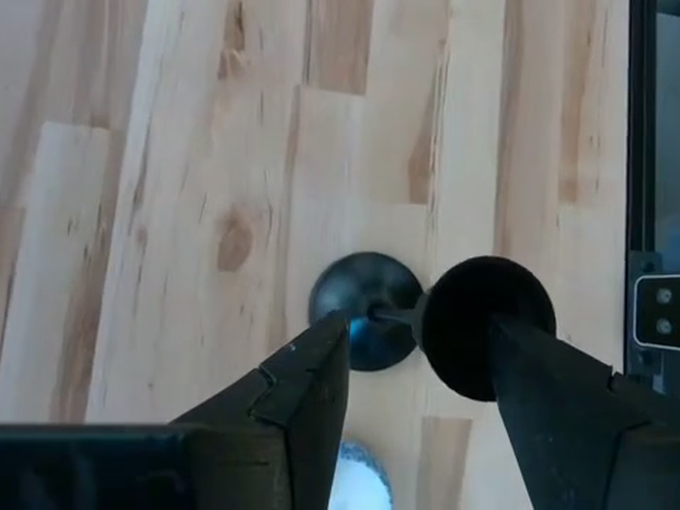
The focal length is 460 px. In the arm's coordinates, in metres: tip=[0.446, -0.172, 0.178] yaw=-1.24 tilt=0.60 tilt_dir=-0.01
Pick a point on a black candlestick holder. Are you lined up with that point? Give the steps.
Black candlestick holder: pixel (473, 288)
Going straight down, the gripper lands at: (419, 339)
Gap right in the image ≈ 0.014 m
Gap up in the image ≈ 0.012 m
Image right, in the arm's axes = (cos(yaw), sin(yaw)) = (cos(-1.24), sin(-1.24)) = (0.325, -0.946)
Image up, in the arm's axes = (-sin(yaw), cos(yaw)) = (0.946, 0.325)
Move = gap right × image right + gap up × image up = 0.014 × (0.325, -0.946) + 0.012 × (0.946, 0.325) = (0.016, -0.009) m
Goal = tip + move = (0.446, -0.172) + (0.016, -0.009) = (0.462, -0.181) m
Distance to move = √(0.016² + (-0.009)²) = 0.018 m
Lined up (within 0.02 m)? 0.018 < 0.02, so yes
